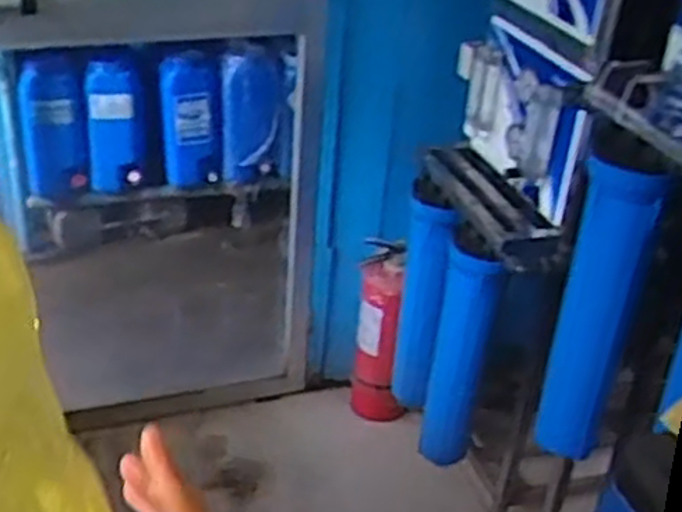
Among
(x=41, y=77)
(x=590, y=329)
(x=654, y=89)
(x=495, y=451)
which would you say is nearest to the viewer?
(x=654, y=89)

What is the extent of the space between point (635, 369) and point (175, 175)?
1.482 metres

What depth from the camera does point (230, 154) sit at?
266.6 cm

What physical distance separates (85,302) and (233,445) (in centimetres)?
58.2

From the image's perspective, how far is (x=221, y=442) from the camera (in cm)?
194.3

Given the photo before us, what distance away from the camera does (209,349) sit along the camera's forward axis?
2.124 m

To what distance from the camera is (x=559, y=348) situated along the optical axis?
132.9 cm

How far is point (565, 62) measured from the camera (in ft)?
4.619

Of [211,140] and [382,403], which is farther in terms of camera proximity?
[211,140]

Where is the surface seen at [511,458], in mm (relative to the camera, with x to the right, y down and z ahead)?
(333, 396, 1749)

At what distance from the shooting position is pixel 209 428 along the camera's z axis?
1.976 m

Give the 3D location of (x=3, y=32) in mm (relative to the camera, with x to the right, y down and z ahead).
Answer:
(-578, -382, 1511)

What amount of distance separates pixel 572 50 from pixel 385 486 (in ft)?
3.154

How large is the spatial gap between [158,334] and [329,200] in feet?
1.940

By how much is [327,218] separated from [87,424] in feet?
2.210

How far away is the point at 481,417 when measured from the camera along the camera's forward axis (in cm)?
188.2

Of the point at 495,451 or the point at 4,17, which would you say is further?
the point at 495,451

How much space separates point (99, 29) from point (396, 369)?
88.0 centimetres

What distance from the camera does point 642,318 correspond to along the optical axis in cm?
168.5

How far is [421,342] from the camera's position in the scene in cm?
181.6

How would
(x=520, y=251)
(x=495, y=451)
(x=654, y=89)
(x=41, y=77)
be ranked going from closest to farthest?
(x=654, y=89), (x=520, y=251), (x=495, y=451), (x=41, y=77)

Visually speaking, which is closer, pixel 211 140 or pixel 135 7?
pixel 135 7

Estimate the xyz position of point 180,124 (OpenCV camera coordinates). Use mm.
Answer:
(-466, -381, 2578)
